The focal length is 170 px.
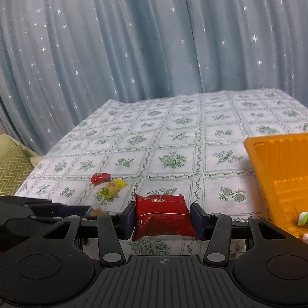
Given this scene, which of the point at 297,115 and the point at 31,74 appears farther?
the point at 31,74

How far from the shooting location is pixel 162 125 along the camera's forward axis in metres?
0.46

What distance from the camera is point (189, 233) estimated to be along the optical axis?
11.8 cm

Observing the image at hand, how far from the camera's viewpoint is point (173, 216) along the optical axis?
0.12 meters

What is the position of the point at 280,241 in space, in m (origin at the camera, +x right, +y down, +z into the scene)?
(0.053, 0.036, 0.054)

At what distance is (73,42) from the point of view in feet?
2.18

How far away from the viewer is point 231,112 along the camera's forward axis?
0.43 meters

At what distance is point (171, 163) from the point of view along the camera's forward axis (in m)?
0.32

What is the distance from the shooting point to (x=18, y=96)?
92.9cm

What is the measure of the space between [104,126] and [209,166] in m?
0.40

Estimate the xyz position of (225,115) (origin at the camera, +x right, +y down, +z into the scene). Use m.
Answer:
(0.182, -0.101, 0.425)

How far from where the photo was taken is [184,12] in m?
0.50

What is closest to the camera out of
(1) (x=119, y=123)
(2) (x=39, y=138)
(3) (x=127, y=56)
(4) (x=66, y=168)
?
(4) (x=66, y=168)

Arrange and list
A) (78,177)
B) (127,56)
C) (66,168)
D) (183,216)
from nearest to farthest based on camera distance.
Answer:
(183,216), (78,177), (66,168), (127,56)

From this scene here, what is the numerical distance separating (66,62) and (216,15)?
725 millimetres

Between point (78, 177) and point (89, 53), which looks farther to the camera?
point (89, 53)

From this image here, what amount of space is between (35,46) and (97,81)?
47.7cm

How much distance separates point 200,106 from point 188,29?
329mm

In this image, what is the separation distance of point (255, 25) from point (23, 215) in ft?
2.71

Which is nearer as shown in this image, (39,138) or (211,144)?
(211,144)

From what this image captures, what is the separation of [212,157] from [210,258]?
26.0 cm

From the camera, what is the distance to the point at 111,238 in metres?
0.07

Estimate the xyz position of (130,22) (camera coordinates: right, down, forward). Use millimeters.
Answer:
(-109, -561, 596)
